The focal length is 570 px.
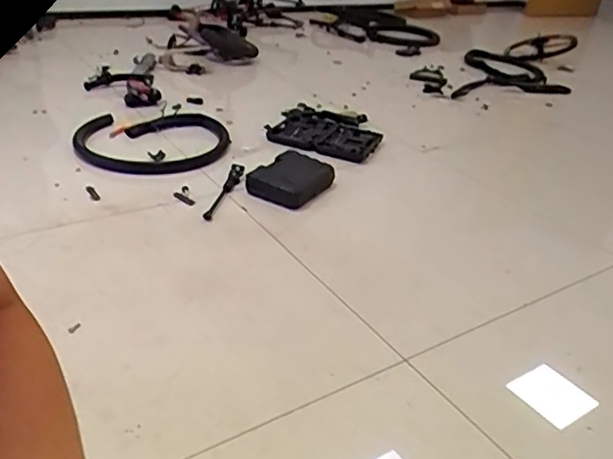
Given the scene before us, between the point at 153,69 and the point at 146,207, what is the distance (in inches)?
37.94

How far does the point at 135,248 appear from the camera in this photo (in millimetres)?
1359

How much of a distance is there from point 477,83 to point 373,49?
1.863 feet

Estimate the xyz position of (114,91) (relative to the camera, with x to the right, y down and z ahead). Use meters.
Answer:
(-0.690, -0.495, 2.061)

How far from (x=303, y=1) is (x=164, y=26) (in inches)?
25.09

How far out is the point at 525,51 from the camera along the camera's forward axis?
2.423 metres

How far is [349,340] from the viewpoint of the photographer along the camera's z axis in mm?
1167

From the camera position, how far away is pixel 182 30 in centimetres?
252.2

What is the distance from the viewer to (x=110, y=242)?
1378 mm

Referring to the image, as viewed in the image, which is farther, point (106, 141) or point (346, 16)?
point (346, 16)

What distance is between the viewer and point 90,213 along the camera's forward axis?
4.816 feet

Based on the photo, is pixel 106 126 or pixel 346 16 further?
pixel 346 16

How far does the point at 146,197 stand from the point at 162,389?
65.7 centimetres

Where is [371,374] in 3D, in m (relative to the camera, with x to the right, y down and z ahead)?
(0.122, 0.275, 1.088)

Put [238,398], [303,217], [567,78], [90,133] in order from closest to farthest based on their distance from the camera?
[238,398], [303,217], [90,133], [567,78]

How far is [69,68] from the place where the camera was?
2186 millimetres

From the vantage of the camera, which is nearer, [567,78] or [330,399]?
[330,399]

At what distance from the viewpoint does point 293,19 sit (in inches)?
108.30

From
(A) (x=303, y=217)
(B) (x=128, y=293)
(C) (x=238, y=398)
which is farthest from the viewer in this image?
(A) (x=303, y=217)

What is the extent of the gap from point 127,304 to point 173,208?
1.193ft

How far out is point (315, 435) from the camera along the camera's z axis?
0.956 meters

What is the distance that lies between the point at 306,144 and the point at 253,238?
0.519m

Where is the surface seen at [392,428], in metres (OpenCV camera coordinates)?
(0.149, 0.345, 0.997)
